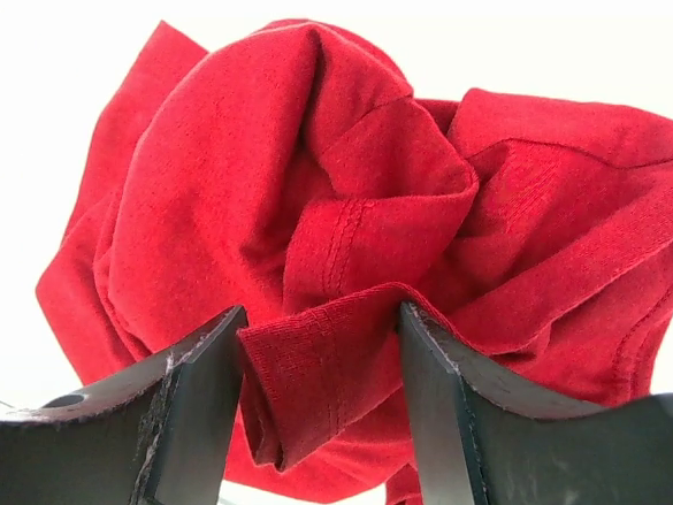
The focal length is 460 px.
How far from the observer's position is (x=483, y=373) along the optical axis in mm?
88

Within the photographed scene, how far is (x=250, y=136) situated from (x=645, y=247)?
0.458 ft

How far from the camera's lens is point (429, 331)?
11.4 centimetres

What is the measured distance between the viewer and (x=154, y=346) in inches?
7.57

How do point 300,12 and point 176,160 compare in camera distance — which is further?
point 300,12

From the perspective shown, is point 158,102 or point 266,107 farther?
point 158,102

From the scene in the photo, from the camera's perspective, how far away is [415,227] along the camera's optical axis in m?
0.15

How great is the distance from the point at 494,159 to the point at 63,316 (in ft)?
0.78

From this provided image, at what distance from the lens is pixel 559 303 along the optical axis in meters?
0.15

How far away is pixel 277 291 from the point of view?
16.7 cm

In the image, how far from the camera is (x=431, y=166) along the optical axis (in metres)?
0.15

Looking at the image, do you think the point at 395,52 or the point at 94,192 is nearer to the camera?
the point at 395,52

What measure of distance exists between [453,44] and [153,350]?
179 mm

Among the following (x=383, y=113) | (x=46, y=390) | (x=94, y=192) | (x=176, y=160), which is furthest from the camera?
(x=46, y=390)

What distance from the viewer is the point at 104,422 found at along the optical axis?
0.06 m

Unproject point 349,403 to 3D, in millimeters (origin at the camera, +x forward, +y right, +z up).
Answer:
(135, 4, -45)

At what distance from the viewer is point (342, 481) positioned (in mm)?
209

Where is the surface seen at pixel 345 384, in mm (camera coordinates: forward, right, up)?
(133, 3, -39)

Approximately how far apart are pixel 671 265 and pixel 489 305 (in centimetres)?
6.8

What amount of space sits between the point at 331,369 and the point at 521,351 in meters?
0.08

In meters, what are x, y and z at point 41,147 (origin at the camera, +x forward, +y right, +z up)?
(0.282, -0.184, 0.065)

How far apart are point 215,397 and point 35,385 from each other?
33.3 cm

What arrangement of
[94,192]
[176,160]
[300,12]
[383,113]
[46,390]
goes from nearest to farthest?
1. [383,113]
2. [176,160]
3. [300,12]
4. [94,192]
5. [46,390]
